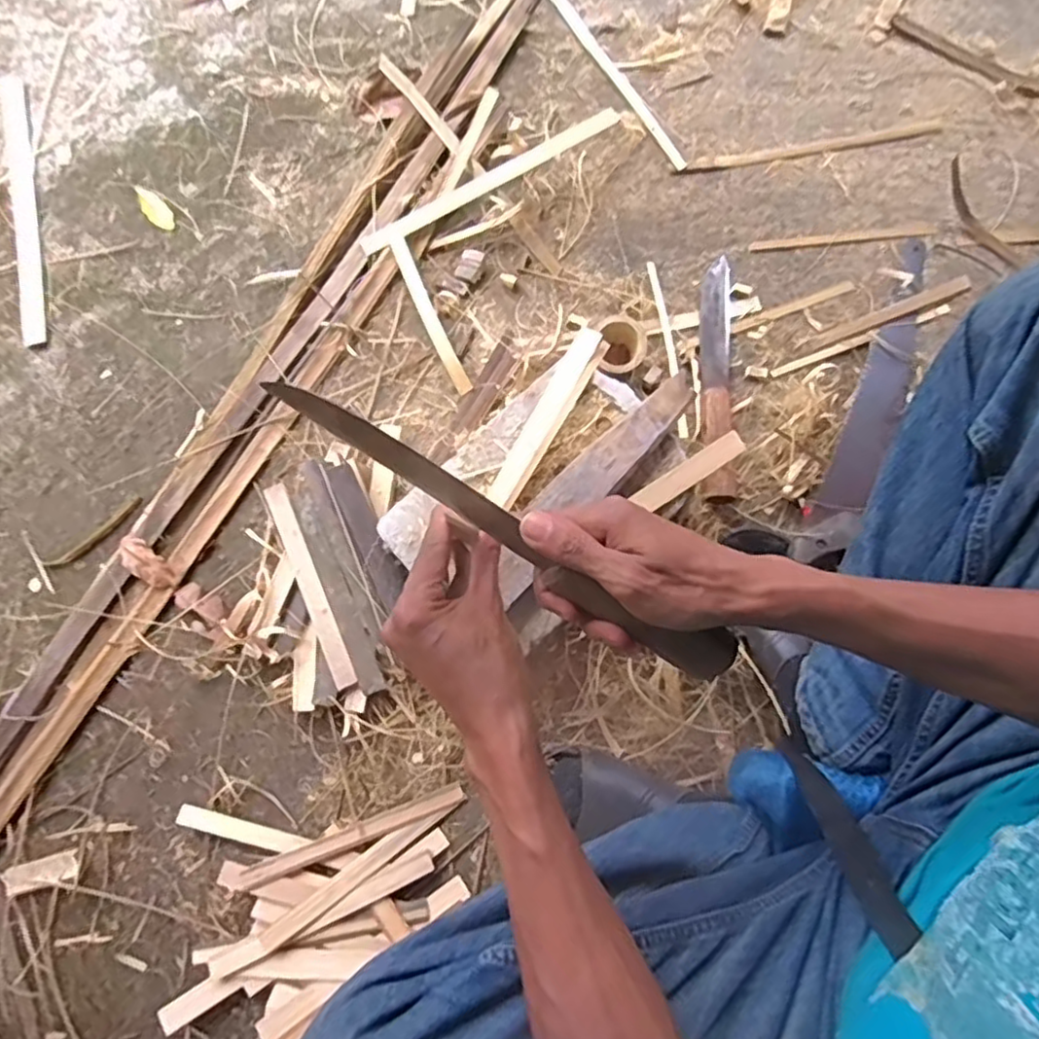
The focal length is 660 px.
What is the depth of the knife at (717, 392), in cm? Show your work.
Edge pixels: (714, 262), (720, 501)
True size across the view ≈ 27.7 cm
Size in the image = sqrt((720 - 714)^2 + (501 - 262)^2) = 239 px
Depth = focal length * true size / size in the image = 660 * 27.7 / 239 = 76.5 cm
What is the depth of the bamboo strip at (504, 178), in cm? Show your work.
Edge pixels: (361, 249), (620, 113)
True size across the view ≈ 35.9 cm
Size in the image = sqrt((620 - 361)^2 + (249 - 113)^2) = 293 px
Depth = focal length * true size / size in the image = 660 * 35.9 / 293 = 80.9 cm
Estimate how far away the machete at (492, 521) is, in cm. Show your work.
Edge pixels: (262, 385), (735, 661)
True size across the view ≈ 30.9 cm
Size in the image = sqrt((735 - 262)^2 + (661 - 385)^2) = 548 px
Depth = focal length * true size / size in the image = 660 * 30.9 / 548 = 37.2 cm
